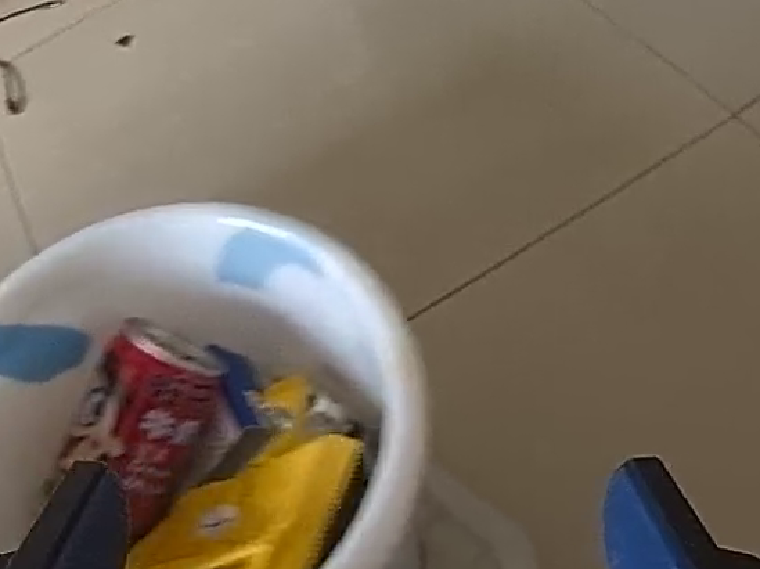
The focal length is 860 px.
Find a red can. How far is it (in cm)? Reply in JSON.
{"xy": [151, 402], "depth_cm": 33.2}
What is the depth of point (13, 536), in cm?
31.4
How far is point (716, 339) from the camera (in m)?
0.595
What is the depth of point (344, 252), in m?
0.308
